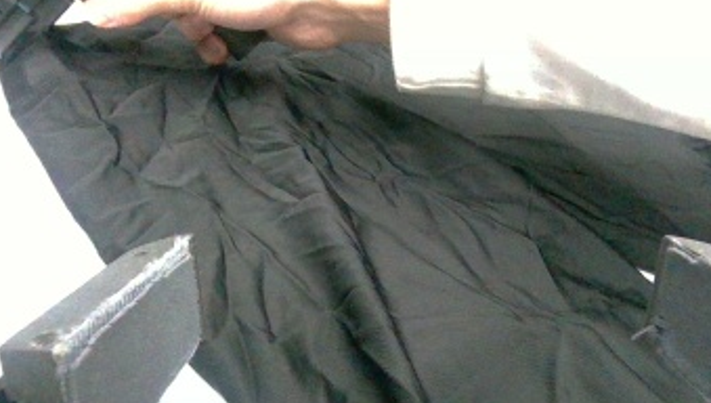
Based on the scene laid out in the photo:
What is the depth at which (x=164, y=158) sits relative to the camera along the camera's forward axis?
236mm

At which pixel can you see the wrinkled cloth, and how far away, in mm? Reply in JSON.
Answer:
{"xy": [380, 242], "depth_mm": 209}

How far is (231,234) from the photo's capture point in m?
0.20

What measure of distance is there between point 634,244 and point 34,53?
0.36 meters

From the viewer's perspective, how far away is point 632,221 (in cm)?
25.1

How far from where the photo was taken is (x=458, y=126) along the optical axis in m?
0.30

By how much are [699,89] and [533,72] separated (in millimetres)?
67

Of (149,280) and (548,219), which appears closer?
(149,280)

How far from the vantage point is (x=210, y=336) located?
0.533 ft

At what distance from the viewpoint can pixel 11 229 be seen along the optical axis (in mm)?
195

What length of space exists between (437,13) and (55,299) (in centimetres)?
19.9

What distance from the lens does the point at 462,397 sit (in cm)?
15.1

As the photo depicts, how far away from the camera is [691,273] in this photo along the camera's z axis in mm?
76

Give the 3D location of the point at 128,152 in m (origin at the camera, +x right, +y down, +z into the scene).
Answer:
(-0.112, -0.024, 0.234)

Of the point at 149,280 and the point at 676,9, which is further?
the point at 676,9

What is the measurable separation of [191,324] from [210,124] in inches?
8.04

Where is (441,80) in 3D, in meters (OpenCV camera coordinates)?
(0.043, -0.060, 0.227)

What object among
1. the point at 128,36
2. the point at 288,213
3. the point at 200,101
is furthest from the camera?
the point at 128,36
